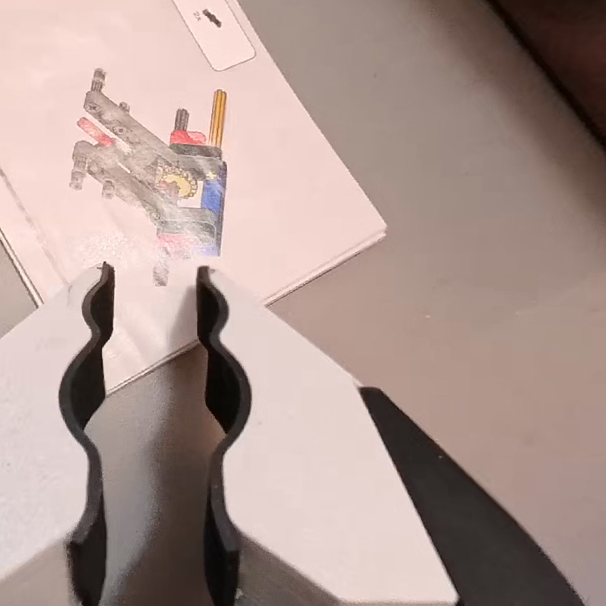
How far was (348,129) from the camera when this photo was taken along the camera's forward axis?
0.199 metres

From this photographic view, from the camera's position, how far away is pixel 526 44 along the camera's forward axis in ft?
0.803

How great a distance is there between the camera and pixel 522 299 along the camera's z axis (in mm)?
204

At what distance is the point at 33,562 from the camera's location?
2.34 inches

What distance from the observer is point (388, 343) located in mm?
179
